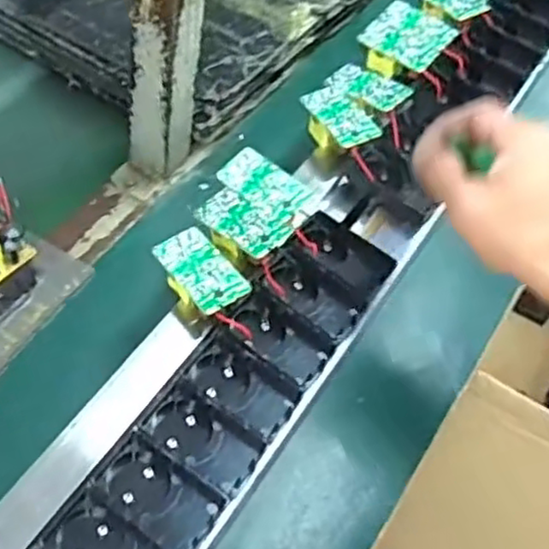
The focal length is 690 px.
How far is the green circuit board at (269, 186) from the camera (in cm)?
49.6
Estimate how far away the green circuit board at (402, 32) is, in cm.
60.3
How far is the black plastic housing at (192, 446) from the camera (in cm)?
41.5
